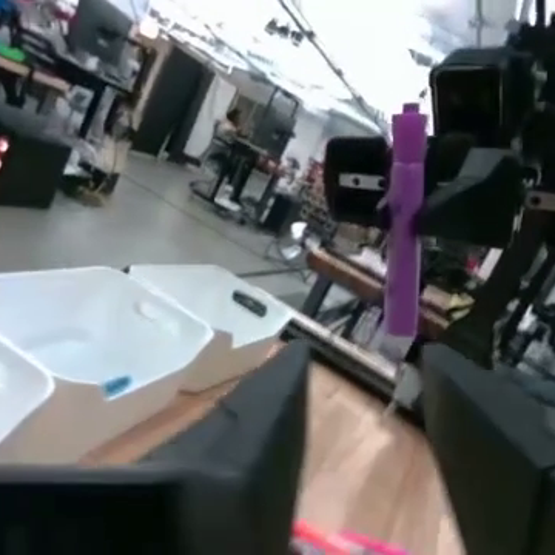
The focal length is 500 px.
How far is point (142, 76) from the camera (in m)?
4.475
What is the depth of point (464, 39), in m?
4.524
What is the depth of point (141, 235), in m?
3.770
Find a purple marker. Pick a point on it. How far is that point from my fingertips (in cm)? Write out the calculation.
Where the fingertips would meet: at (374, 369), depth ≈ 11.0 cm
Purple marker: at (406, 193), depth ≈ 25.5 cm
Ahead = object depth − fingertip depth = 25.5 − 11.0 = 14.5 cm
Right of the fingertips ≈ 3.0 cm
Down from the fingertips ≈ -6.4 cm
Straight-line distance = √(ahead² + right² + down²) = √(14.5² + 3.0² + (-6.4)²) = 16.1 cm
